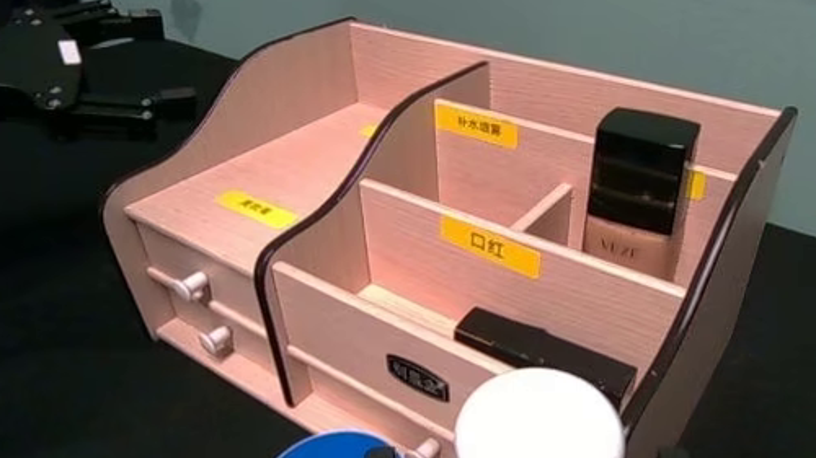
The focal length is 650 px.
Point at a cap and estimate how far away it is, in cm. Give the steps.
Position in the image: (643, 149)
Edges: (624, 224), (653, 112)
Size in pixels = √((653 - 624)² + (224 - 112)²) = 116 px
True size ≈ 4.7 cm
Distance = focal length × true size / size in pixels = 650 × 4.7 / 116 = 26.3 cm
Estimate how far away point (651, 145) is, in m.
0.246
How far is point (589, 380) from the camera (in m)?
0.253
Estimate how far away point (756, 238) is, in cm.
31.5
